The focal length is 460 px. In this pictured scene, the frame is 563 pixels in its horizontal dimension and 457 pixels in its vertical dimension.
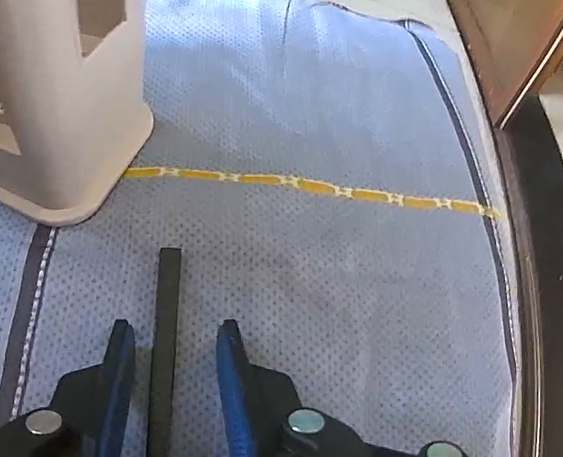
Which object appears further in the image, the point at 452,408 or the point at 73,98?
the point at 452,408

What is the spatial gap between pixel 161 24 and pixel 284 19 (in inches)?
2.35

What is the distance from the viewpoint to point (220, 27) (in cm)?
20.2

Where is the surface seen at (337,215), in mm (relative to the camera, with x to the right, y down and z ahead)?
(20, -4, 159)

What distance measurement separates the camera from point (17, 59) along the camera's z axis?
8.3cm

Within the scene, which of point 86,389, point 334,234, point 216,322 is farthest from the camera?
point 334,234

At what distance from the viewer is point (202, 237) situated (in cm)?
14.4

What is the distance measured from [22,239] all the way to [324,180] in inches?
4.18

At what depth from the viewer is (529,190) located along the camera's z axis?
876mm

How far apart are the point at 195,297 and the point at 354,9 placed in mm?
1131

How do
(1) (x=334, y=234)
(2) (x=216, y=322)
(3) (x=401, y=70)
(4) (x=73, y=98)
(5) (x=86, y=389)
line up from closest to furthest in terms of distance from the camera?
(5) (x=86, y=389) → (4) (x=73, y=98) → (2) (x=216, y=322) → (1) (x=334, y=234) → (3) (x=401, y=70)

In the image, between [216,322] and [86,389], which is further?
[216,322]

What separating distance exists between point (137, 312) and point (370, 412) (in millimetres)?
75

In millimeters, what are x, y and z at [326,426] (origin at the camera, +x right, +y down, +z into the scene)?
(10, 36, 80)

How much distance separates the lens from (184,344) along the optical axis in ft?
0.411

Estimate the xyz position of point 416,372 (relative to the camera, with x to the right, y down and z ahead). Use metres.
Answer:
(0.044, 0.044, 0.135)

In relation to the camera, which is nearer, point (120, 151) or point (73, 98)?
point (73, 98)

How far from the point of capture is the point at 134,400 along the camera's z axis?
0.114 m

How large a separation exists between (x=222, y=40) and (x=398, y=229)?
4.53 inches

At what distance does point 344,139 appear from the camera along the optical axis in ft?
0.584

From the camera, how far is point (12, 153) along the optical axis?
0.112 m

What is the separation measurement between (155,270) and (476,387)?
0.112 meters

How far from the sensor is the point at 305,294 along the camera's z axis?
5.54 inches
